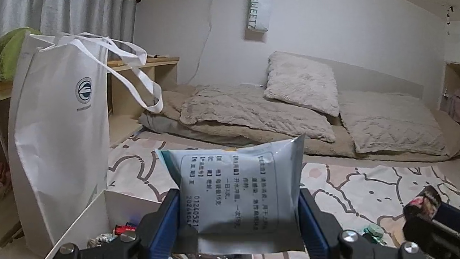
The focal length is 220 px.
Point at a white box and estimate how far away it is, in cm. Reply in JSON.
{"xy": [111, 208], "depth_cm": 34.1}
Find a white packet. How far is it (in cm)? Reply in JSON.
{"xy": [239, 199], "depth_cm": 10.3}
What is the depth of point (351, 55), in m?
1.160
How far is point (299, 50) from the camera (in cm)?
118.7
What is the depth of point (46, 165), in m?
0.230
